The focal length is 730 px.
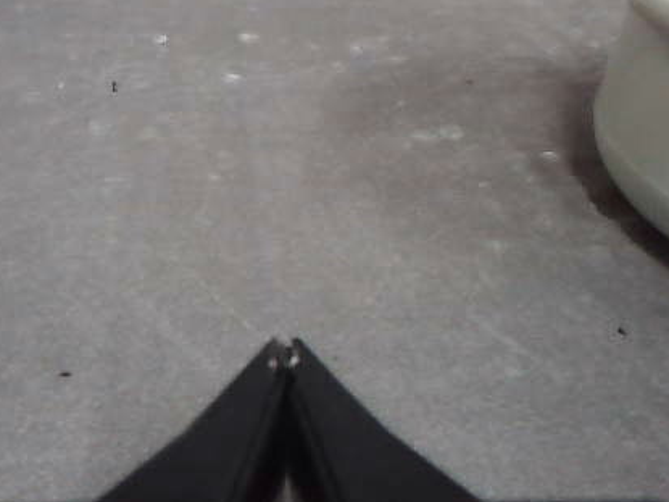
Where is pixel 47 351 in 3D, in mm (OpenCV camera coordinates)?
(-110, 38, 276)

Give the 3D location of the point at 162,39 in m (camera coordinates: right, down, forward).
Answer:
(-0.126, -0.154, 0.521)

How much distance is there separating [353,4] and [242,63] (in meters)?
0.156

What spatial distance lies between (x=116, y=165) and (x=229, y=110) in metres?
0.089

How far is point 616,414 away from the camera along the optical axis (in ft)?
0.901

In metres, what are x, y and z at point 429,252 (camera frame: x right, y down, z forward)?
(0.044, 0.001, 0.343)

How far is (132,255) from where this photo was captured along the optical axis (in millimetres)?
324

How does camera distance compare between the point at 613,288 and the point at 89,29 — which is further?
the point at 89,29

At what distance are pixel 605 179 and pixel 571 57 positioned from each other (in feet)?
0.555

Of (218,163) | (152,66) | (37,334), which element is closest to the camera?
(37,334)

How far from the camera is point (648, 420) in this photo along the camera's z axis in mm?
274

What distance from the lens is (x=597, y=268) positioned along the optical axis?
13.42 inches

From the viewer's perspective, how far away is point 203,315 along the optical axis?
0.298 m

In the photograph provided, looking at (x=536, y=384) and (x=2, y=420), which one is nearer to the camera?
(x=2, y=420)

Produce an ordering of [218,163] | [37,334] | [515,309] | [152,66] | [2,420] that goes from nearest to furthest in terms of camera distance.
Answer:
[2,420] < [37,334] < [515,309] < [218,163] < [152,66]

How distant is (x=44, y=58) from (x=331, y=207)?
253mm

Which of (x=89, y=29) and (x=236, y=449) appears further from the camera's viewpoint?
(x=89, y=29)

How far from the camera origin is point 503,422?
26.8cm

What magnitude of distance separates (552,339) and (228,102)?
0.248m

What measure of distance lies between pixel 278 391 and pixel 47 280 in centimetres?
22.8

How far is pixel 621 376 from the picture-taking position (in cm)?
29.0

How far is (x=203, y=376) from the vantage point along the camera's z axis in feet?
0.893

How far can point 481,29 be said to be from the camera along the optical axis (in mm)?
572
